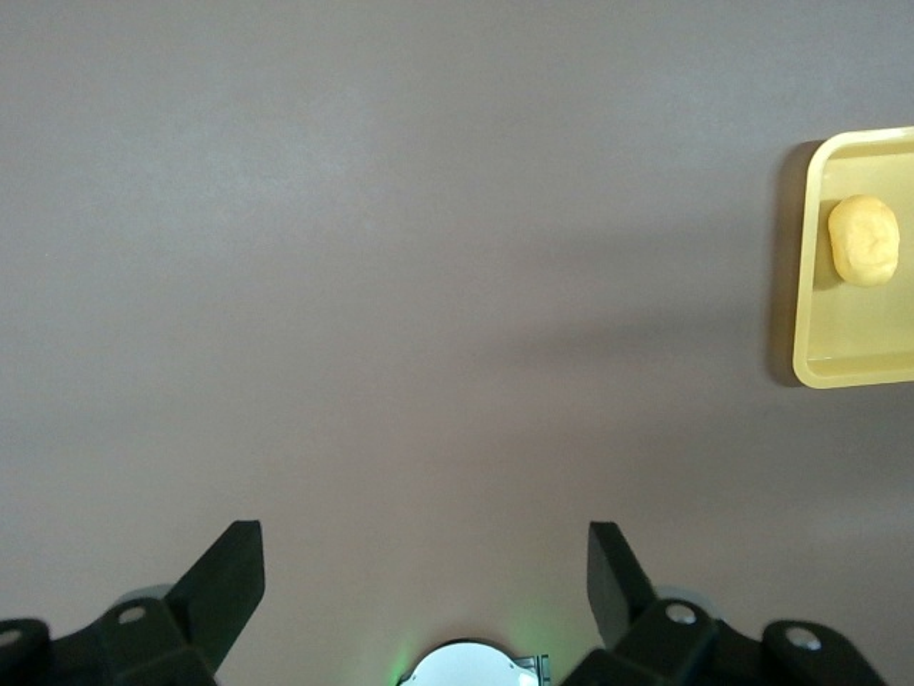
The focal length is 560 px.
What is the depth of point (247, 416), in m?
0.60
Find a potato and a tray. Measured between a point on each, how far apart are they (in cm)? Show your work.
Potato: pixel (864, 240), depth ≈ 53.9 cm
Tray: pixel (857, 370), depth ≈ 59.8 cm
Difference in the image plane ≈ 13.5 cm
Depth difference = 59.8 − 53.9 = 5.9 cm
Distance = √(difference in the image plane² + depth difference²) = √(13.5² + 5.9²) = 14.7 cm
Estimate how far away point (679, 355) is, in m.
0.60
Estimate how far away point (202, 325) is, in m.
0.57
